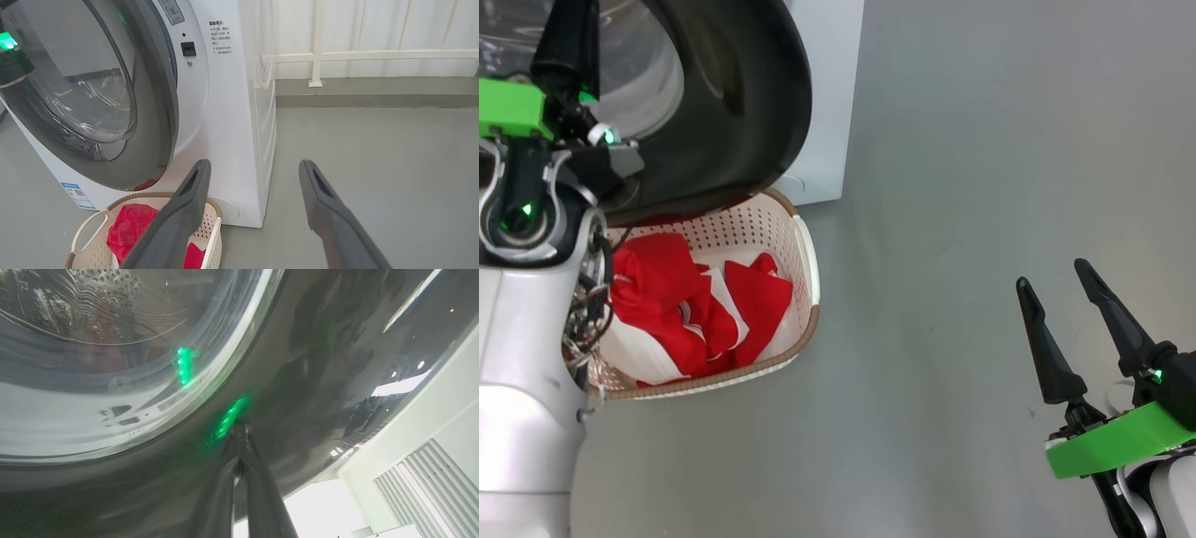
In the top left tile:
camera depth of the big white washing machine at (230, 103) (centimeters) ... 40.0
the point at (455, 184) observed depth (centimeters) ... 64.7
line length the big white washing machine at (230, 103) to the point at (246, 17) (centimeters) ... 13.7
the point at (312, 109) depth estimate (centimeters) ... 118.9
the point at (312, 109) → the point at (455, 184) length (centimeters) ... 67.9
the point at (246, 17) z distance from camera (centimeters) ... 34.8
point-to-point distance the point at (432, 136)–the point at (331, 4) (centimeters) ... 77.2
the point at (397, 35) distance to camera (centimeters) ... 111.7
